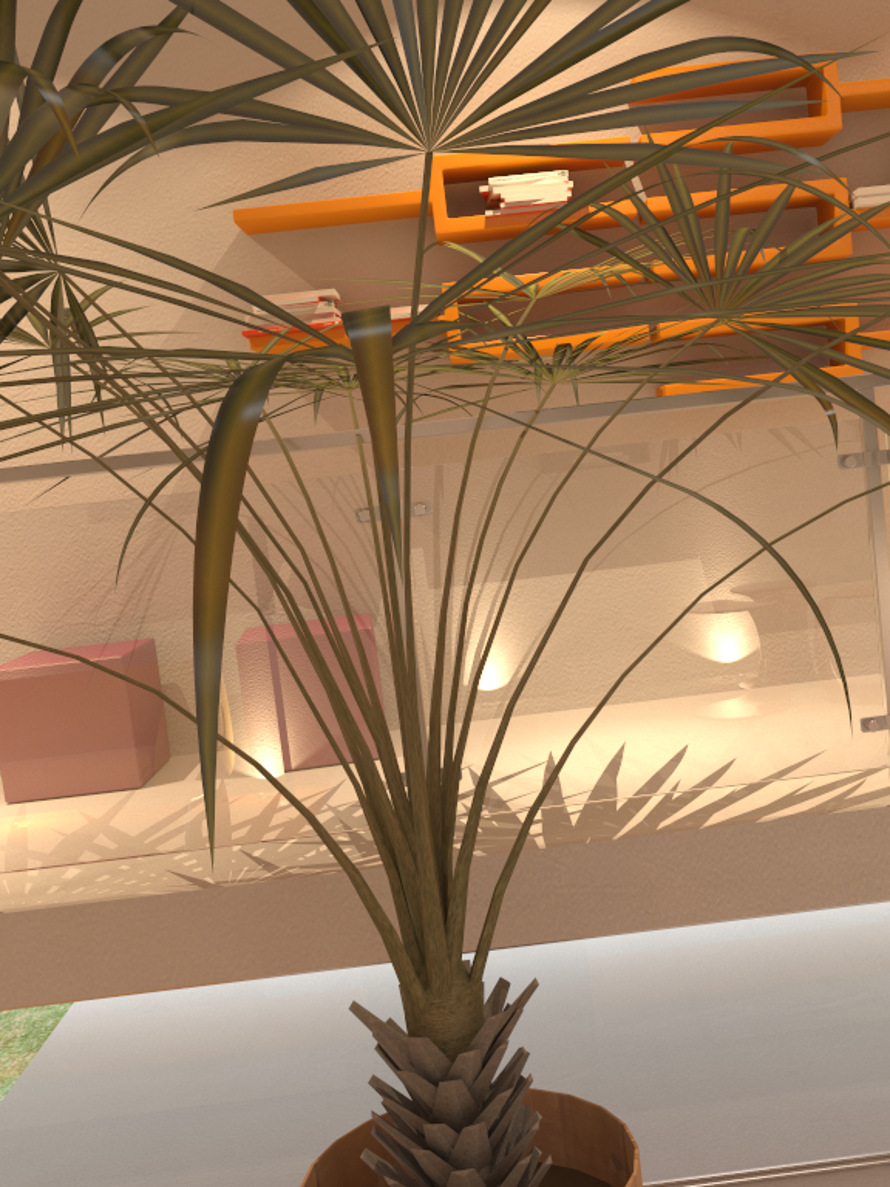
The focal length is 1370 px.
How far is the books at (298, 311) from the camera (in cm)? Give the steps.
Edge pixels: (251, 318), (337, 308)
Physical size: about 25.2 cm
Size in pixels = sqrt((337 - 251)^2 + (318 - 308)^2) = 87 px
Depth = focal length * physical size / size in pixels = 1370 * 25.2 / 87 = 396.8 cm
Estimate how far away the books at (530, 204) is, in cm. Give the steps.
Edge pixels: (500, 206), (566, 201)
Physical size: about 19.4 cm
Size in pixels = sqrt((566 - 500)^2 + (206 - 201)^2) = 66 px
Depth = focal length * physical size / size in pixels = 1370 * 19.4 / 66 = 402.7 cm
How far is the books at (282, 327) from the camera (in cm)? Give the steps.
Edge pixels: (243, 333), (341, 321)
Physical size: about 28.6 cm
Size in pixels = sqrt((341 - 243)^2 + (333 - 321)^2) = 99 px
Depth = focal length * physical size / size in pixels = 1370 * 28.6 / 99 = 395.8 cm
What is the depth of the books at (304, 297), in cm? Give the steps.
Edge pixels: (268, 297), (340, 295)
Physical size: about 21.1 cm
Size in pixels = sqrt((340 - 268)^2 + (297 - 295)^2) = 72 px
Depth = focal length * physical size / size in pixels = 1370 * 21.1 / 72 = 401.5 cm
